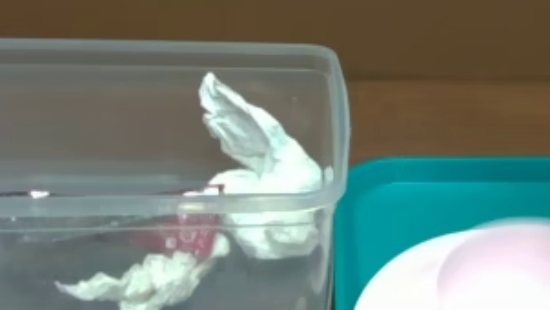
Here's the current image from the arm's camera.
Checking point x=137, y=287 against point x=155, y=168, the farther from the camera turns out to be point x=155, y=168.
Checking point x=516, y=104 against point x=385, y=243, the farther from the camera turns out to be point x=516, y=104.
Checking point x=157, y=168 against point x=325, y=119, the farther from the camera turns out to be point x=157, y=168.
From where the picture was taken, point x=204, y=81 is about 406 millimetres away.
Between point x=137, y=287 and point x=325, y=119, the distance is 147 millimetres.
Going straight from point x=385, y=243 to point x=204, y=81 covers 159 millimetres.
